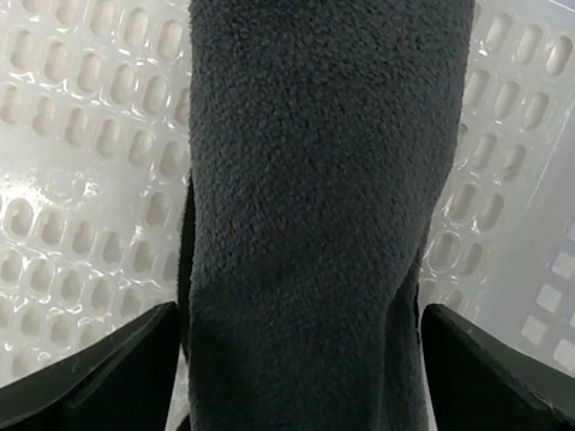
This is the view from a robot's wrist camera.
Query: Depth estimate for pixel column 479, row 222, please. (in cm)
Result: About 16.7 cm.
Query: Compared with pixel column 157, row 232, is pixel column 377, row 338 closer to the camera?
Result: yes
Query: Could you estimate how far pixel column 568, row 19 is from the camera? (in cm)
Result: I'd estimate 15.4 cm.
Query: Give me the depth of pixel column 216, row 372. (in cm)
Result: Around 12.5 cm.
Query: what is distance of pixel column 321, row 79 to the camera
(in cm)
Result: About 10.8 cm.
Query: What's the spatial distance between pixel column 321, row 79 and pixel column 568, row 19? (in cm)
Result: Best guess: 9.0 cm.
Query: Tell me the distance between pixel column 377, row 338 and pixel column 157, row 232. (in cm)
Result: roughly 7.8 cm
